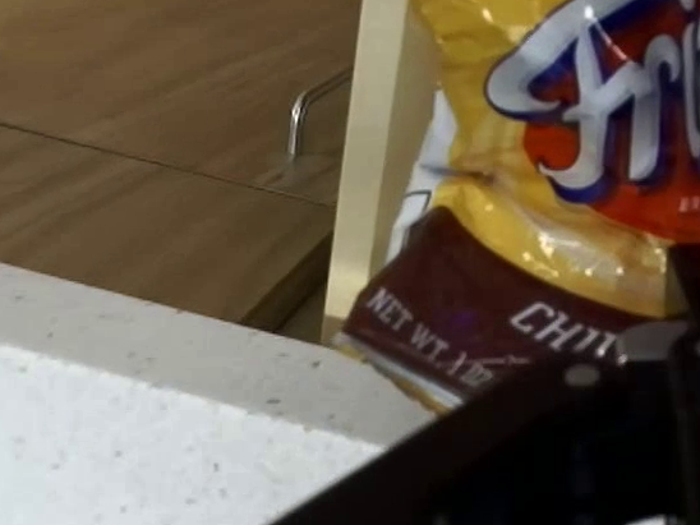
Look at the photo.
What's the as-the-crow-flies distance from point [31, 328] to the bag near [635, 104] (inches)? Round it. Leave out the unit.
7
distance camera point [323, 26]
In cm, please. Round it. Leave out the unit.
77
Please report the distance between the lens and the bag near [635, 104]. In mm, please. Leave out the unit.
152
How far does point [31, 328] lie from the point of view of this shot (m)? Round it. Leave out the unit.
0.27
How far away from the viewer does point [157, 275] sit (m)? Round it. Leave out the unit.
0.37
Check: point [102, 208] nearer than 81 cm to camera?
yes
